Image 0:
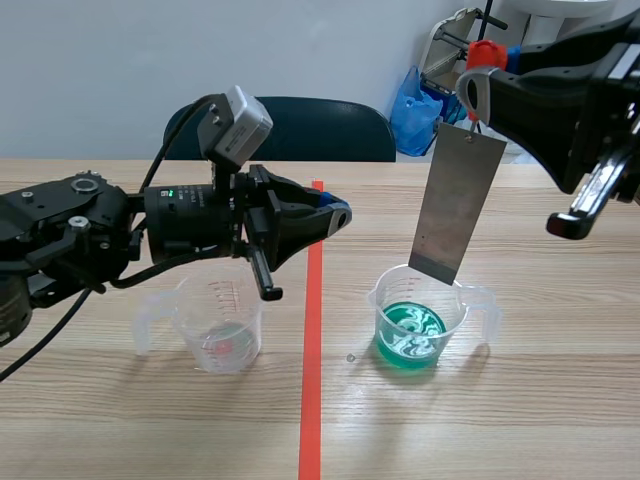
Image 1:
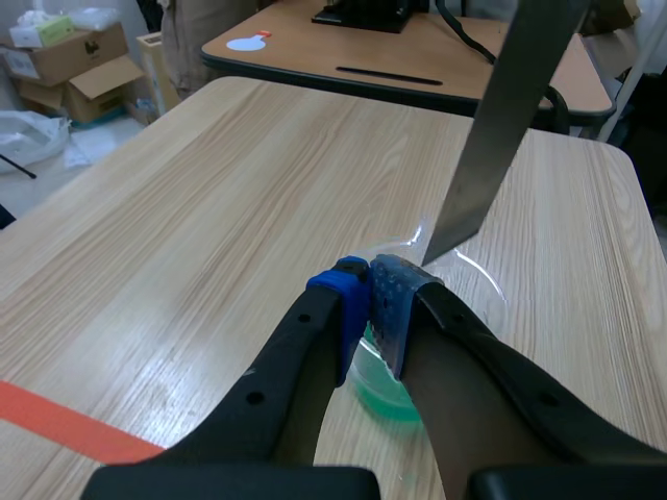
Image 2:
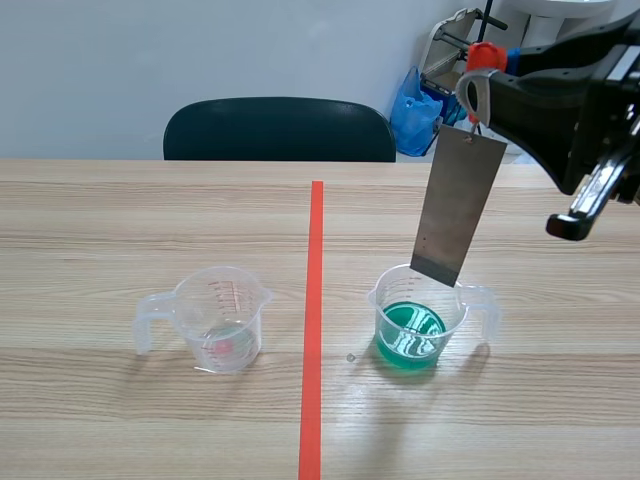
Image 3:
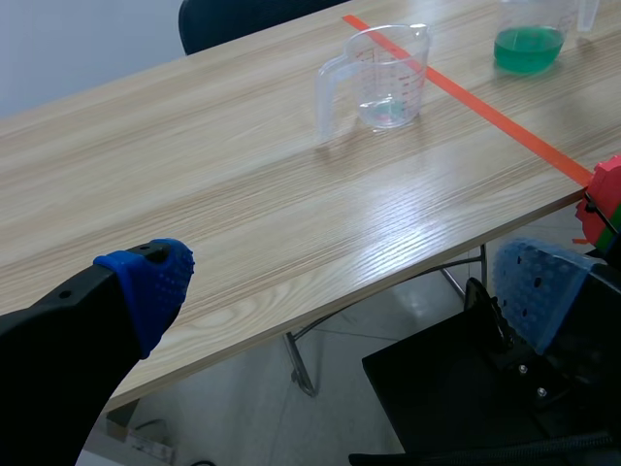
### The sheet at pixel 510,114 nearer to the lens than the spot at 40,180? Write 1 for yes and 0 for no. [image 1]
1

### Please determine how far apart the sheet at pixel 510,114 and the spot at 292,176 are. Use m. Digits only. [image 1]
0.34

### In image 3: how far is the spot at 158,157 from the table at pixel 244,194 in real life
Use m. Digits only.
0.15

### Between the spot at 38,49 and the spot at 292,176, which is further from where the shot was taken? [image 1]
spot at 38,49

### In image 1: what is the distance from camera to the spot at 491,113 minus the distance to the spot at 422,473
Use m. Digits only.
-0.10

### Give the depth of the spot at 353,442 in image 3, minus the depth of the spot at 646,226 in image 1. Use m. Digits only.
0.48

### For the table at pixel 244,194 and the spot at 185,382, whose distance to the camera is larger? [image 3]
spot at 185,382

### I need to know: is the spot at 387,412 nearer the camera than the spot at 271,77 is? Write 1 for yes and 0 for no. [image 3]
1

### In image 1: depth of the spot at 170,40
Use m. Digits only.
1.01

